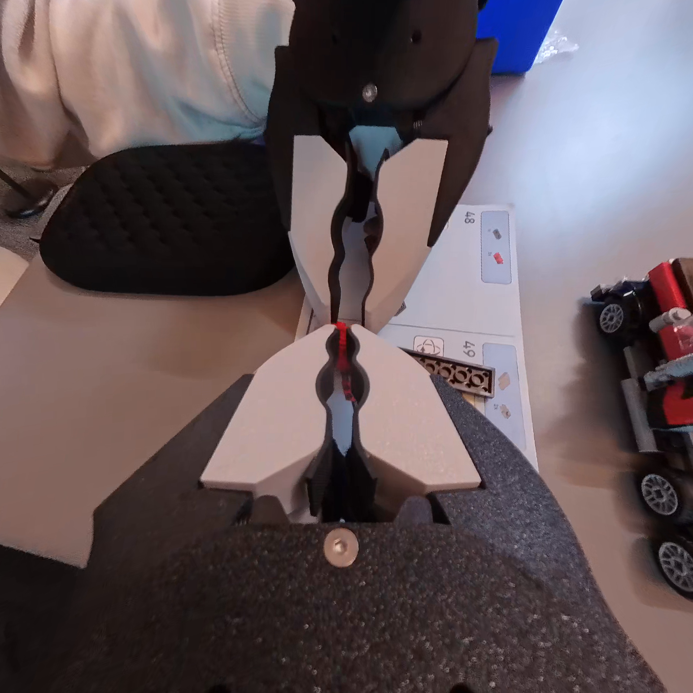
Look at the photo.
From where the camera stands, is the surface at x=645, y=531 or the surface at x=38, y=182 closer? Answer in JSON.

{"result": "surface at x=645, y=531"}

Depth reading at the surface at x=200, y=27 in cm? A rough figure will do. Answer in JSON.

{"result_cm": 18}

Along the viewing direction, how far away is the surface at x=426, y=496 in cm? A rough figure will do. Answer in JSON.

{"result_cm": 6}

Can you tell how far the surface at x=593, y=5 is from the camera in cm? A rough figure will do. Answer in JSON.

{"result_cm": 29}

